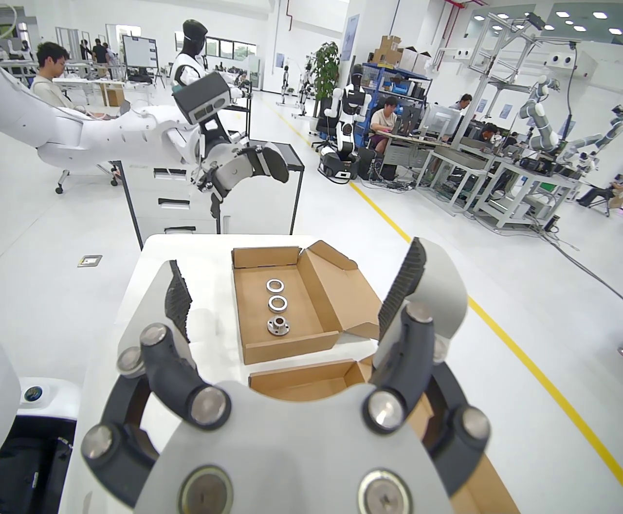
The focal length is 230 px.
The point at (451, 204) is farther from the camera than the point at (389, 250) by 3.9 ft.
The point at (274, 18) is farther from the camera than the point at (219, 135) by 15.9 ft.
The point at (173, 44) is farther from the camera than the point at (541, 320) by 10.5 ft.
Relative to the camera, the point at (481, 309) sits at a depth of 6.0 ft.
